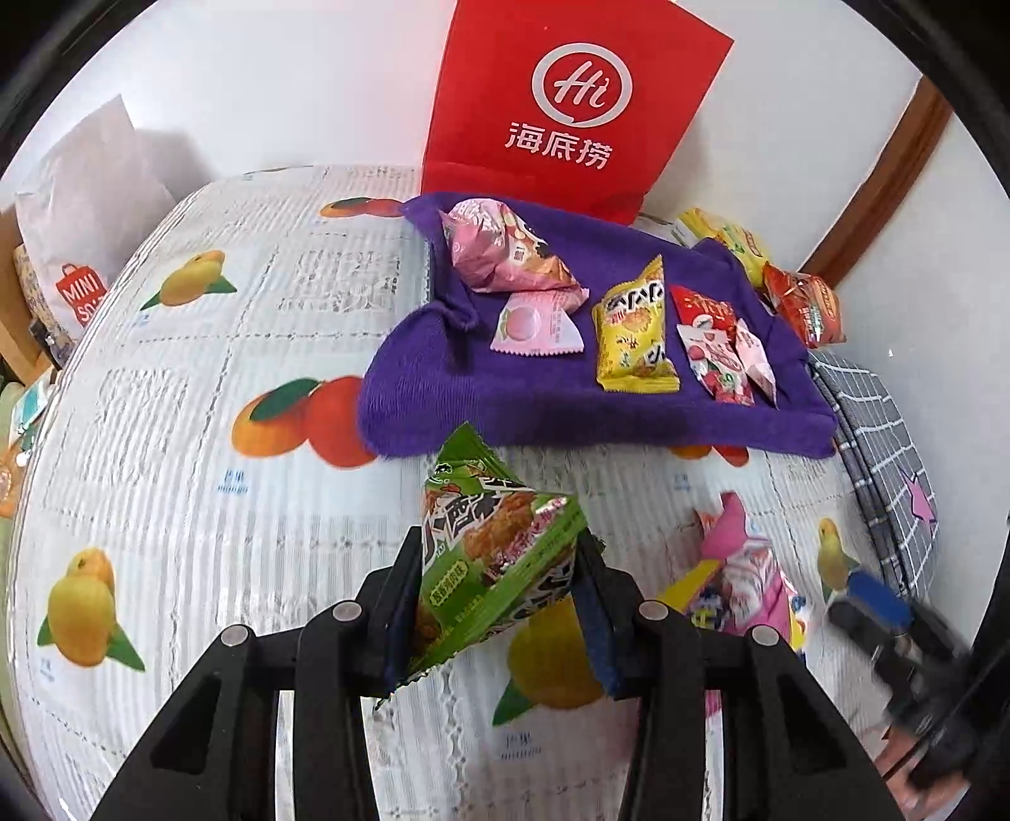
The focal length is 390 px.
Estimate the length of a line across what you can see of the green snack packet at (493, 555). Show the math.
Actual size ≈ 3.8 cm
Edge pixels: (423, 549), (573, 562)
Size in the image = √((573 - 423)² + (562 - 549)²) = 151 px
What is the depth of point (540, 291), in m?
0.23
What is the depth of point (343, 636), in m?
0.07
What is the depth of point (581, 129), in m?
0.25
